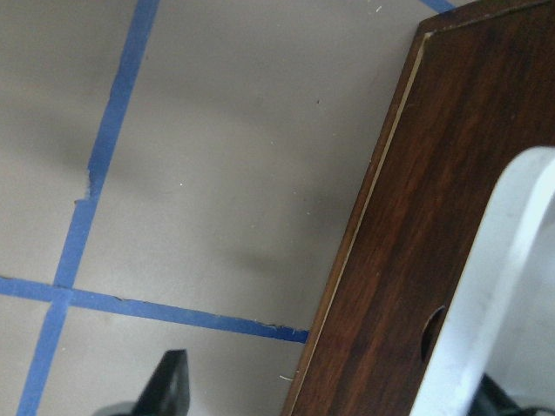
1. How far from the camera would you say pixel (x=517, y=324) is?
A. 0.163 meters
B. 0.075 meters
A. 0.163 meters
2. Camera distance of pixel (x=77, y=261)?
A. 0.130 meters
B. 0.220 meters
B. 0.220 meters
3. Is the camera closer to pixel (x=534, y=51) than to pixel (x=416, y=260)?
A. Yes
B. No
A. Yes
